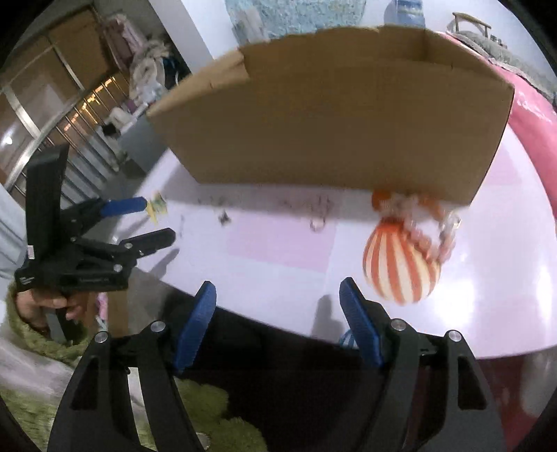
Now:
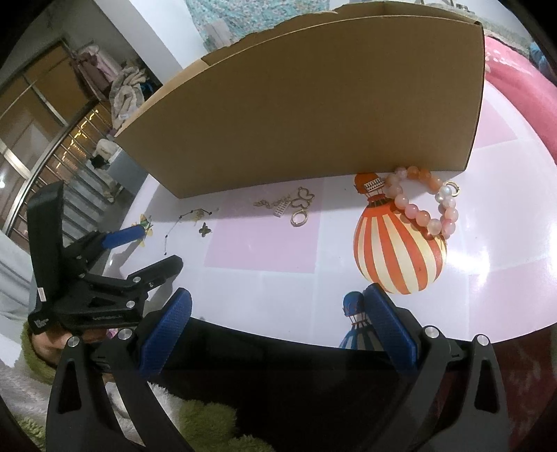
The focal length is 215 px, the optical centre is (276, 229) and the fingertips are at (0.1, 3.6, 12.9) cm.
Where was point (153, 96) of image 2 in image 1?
[186, 84]
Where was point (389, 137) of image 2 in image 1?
[409, 167]
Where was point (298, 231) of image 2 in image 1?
[315, 235]
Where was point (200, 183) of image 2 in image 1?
[225, 173]
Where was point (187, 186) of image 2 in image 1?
[210, 174]
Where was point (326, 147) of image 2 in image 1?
[352, 165]
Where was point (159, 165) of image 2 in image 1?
[187, 152]
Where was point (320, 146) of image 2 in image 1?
[347, 164]
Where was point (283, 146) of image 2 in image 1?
[314, 158]
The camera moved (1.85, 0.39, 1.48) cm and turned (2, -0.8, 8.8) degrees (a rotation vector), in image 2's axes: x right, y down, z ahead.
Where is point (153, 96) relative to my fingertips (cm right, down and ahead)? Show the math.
In image 1: (186, 84)
Lens distortion: too large to triangulate
Depth ≈ 19.3 cm
Right of the camera ≈ -15.0 cm
Down from the camera ≈ -16.3 cm
From the fingertips = (right, down, depth) - fingertips = (-15.0, -16.3, 19.3) - (0.1, 3.6, 12.9) = (-15.1, -19.9, 6.4) cm
Between the fingers? no
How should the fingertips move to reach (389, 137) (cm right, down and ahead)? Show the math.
In image 1: (409, 167)
Lens distortion: significant, but it mostly cancels in the depth
Without the rotation = (409, 167) rotated by (-2, 0.8, -8.8) degrees = (401, 155)
Shift in y = 155 - 137 = 18 px
Pixels from centre = 155 - 229 = -74 px
Depth = (focal length · move down - pixels from centre · move ahead) / shift = (215 · 0.39 - (-74) · 1.48) / 18 = (83.85 - (-109.52)) / 18 = 193.37 / 18 = 10.7 cm
Right of the camera ≈ 6.7 cm
Down from the camera ≈ -5.5 cm
From the fingertips = (right, down, depth) - fingertips = (6.7, -5.5, 10.7) - (0.1, 3.6, 12.9) = (6.6, -9.1, -2.2) cm
Between the fingers? no
